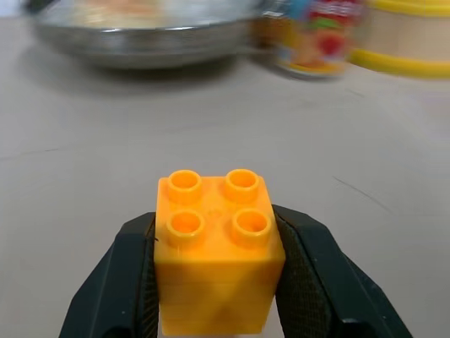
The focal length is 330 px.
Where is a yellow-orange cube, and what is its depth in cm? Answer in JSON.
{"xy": [218, 249], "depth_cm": 8.4}
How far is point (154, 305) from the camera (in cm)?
8.2
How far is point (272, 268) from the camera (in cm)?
8.3
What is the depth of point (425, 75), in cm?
30.3
